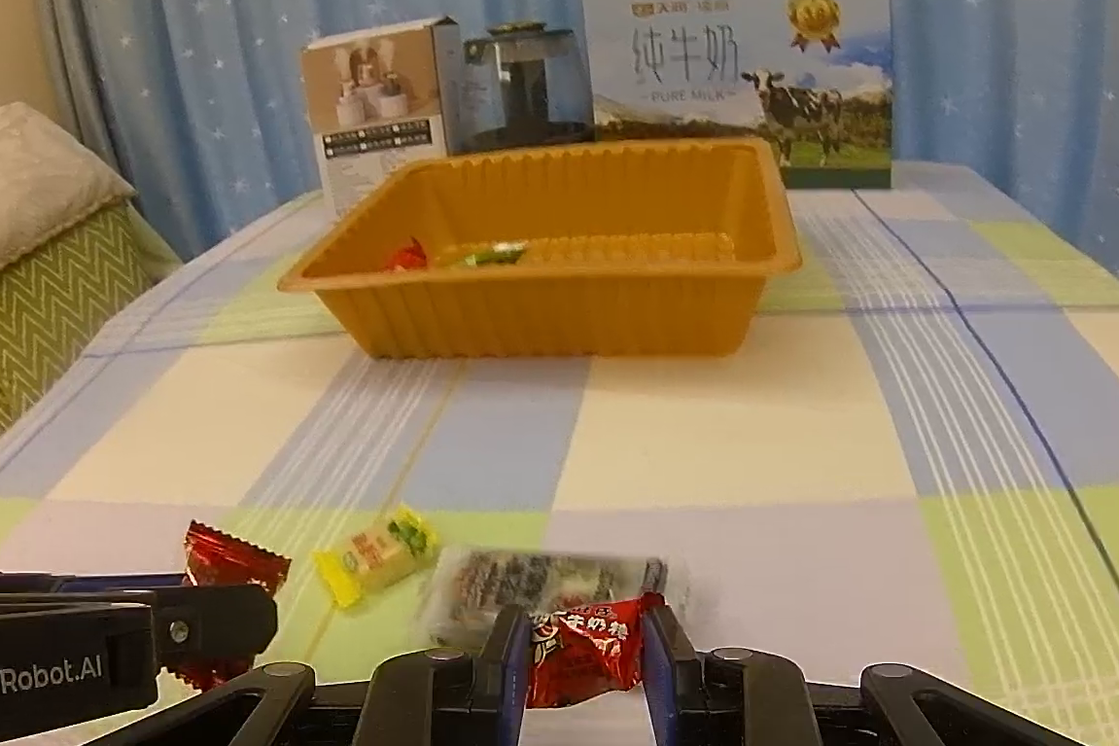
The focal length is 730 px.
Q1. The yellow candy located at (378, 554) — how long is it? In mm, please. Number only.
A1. 47

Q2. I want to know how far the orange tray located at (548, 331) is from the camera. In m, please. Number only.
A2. 0.379

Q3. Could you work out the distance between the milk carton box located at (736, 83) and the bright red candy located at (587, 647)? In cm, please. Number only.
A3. 58.9

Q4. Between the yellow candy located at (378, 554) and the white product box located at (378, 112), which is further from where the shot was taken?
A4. white product box

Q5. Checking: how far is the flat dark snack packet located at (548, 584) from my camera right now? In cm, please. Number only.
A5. 22.6

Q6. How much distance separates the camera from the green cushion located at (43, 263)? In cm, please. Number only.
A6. 97.6

